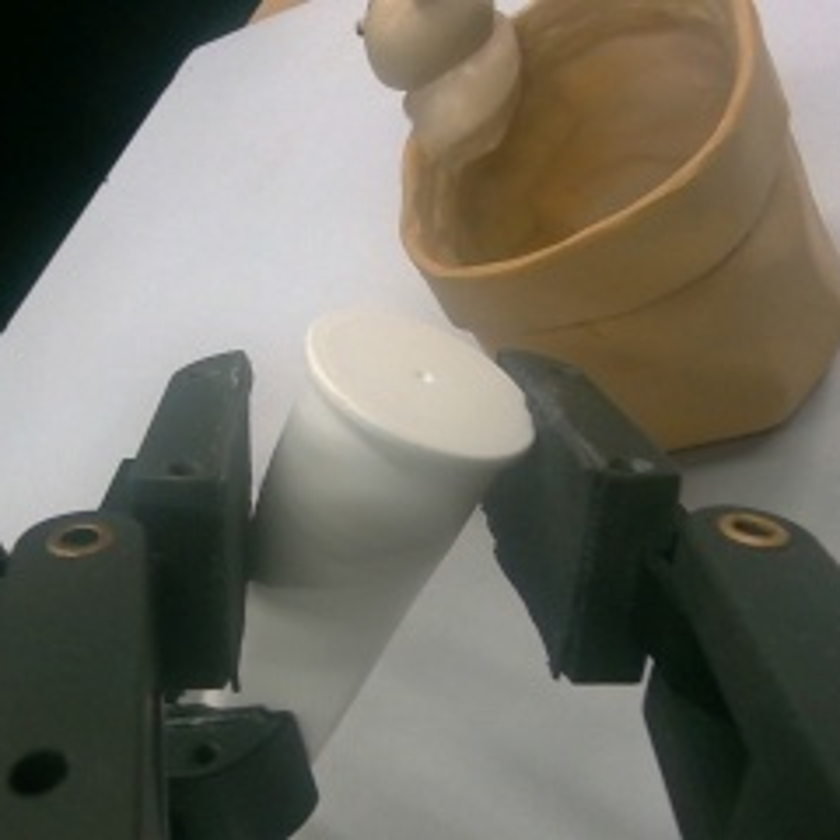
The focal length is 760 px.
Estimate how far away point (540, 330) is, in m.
0.136
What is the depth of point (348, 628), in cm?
9.8
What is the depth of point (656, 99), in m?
0.169
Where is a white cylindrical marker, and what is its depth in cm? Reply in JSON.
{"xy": [407, 421], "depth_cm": 8.6}
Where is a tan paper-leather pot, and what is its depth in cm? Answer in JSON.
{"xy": [621, 246], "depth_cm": 11.6}
